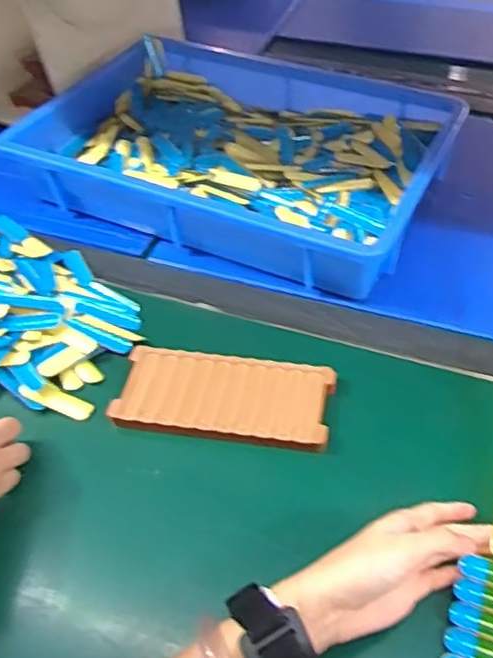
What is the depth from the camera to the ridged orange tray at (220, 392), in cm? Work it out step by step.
Edge pixels: (108, 405), (329, 430)
Actual size across the line of sight ~ 18.4 cm
Apparent size = sqrt((329 - 108)**2 + (430 - 405)**2) = 222 px
Focal length ~ 610 px
Depth = focal length * actual size / apparent size = 610 * 18.4 / 222 = 50.6 cm
